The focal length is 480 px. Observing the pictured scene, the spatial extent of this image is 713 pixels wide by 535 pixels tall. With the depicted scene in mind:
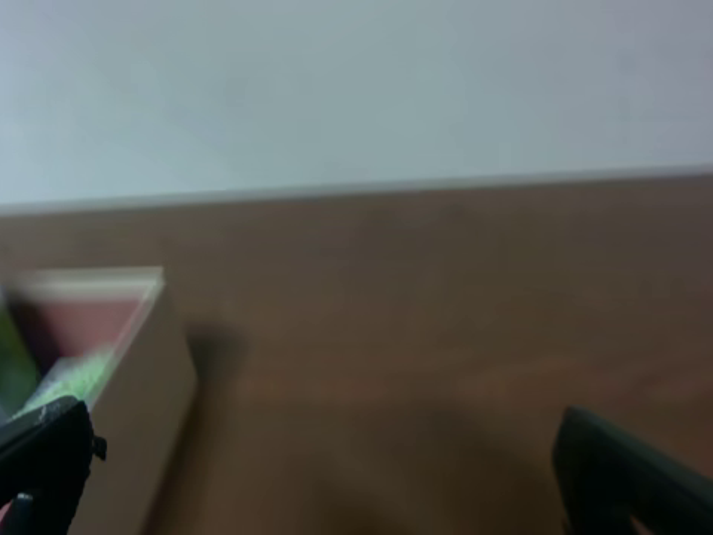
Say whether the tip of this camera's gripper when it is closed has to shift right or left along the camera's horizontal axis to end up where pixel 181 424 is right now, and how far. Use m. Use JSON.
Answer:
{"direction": "left", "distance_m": 0.104}

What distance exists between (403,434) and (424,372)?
5.4cm

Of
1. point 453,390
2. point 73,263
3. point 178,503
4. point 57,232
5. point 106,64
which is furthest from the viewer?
point 57,232

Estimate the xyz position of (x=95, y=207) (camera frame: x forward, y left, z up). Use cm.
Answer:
(60.1, 34.0, 7.8)

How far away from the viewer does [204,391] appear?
325 millimetres

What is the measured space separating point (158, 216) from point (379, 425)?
40.4 centimetres

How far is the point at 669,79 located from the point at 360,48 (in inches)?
12.62

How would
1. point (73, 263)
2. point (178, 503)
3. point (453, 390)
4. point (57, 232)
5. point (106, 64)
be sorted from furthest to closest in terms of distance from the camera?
1. point (57, 232)
2. point (106, 64)
3. point (73, 263)
4. point (453, 390)
5. point (178, 503)

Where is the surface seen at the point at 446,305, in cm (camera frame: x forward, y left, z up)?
(39.1, -7.0, -3.0)

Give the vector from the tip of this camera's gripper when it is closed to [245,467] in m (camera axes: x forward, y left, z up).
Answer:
(0.180, 0.056, -0.081)

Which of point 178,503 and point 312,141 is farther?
point 312,141

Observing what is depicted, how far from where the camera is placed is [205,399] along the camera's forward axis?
1.048 feet

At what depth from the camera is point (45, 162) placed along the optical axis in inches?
22.91

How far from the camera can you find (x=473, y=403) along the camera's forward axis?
30.7 cm

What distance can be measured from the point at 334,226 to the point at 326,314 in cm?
15.0

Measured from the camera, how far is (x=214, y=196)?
60.2 cm

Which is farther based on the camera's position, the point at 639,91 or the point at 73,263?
the point at 639,91

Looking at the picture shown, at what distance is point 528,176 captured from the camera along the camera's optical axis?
58.4 cm

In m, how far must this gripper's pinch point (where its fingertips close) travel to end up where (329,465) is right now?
0.196

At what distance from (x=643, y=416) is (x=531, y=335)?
8.6cm

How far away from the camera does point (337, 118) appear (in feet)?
1.789

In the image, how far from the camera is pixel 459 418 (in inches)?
11.75

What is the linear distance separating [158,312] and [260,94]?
0.341 meters

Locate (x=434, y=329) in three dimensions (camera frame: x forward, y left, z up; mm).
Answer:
(369, -58, -46)

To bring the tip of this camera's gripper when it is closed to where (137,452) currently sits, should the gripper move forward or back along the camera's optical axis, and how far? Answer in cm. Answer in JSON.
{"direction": "forward", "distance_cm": 14.4}

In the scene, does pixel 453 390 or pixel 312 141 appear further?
pixel 312 141

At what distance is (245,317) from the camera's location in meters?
0.393
